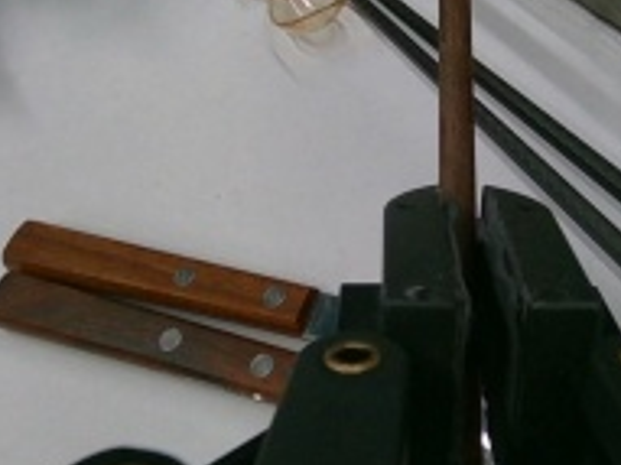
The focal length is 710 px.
camera depth of the spot at pixel column 323, row 180:
21.4 cm
camera depth of the spot at pixel column 382, row 53:
23.7 cm
camera depth of the spot at pixel column 609, row 336:
7.1 cm
camera depth of the spot at pixel column 612, row 99:
20.1 cm
